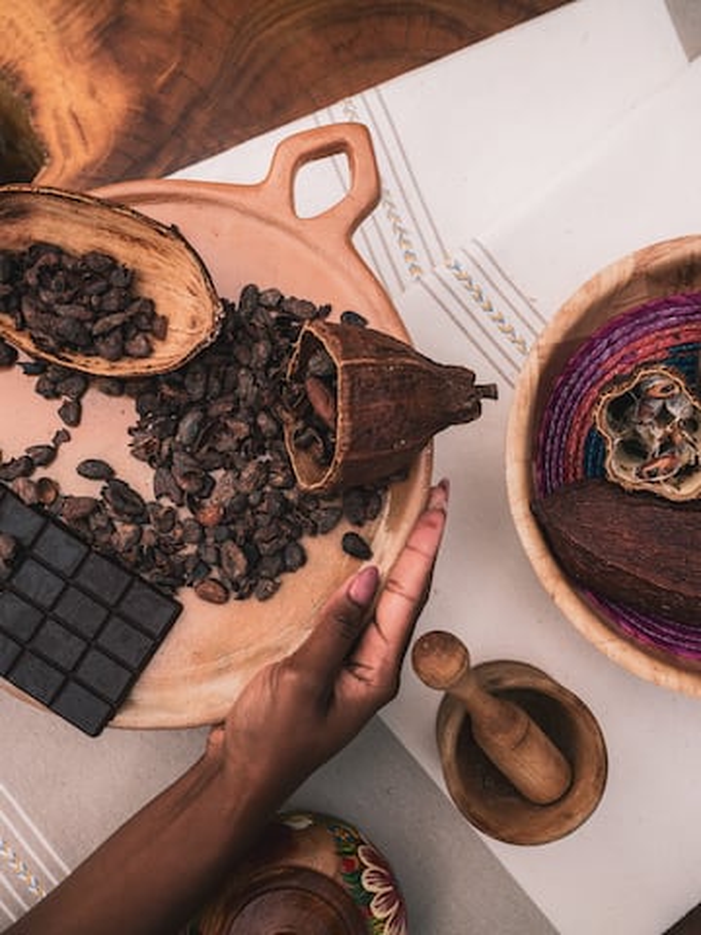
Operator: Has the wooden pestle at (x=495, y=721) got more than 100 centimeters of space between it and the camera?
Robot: nope
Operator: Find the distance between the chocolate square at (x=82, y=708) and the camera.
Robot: 81.6 centimeters
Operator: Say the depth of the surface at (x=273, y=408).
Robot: 82.0 centimeters
